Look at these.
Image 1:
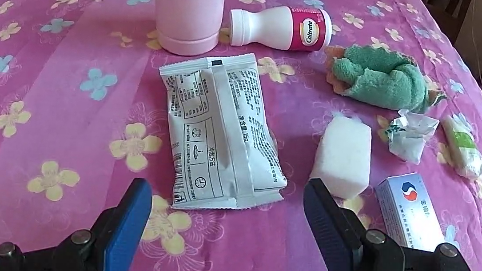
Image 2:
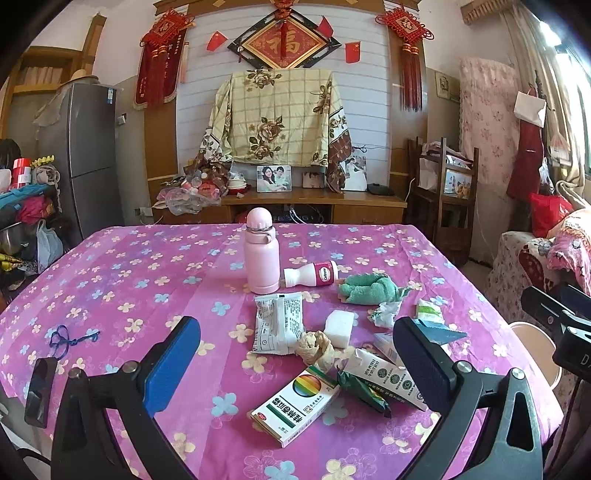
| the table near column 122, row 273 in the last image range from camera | 500 millimetres |
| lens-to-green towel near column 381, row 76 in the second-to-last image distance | 238 millimetres |
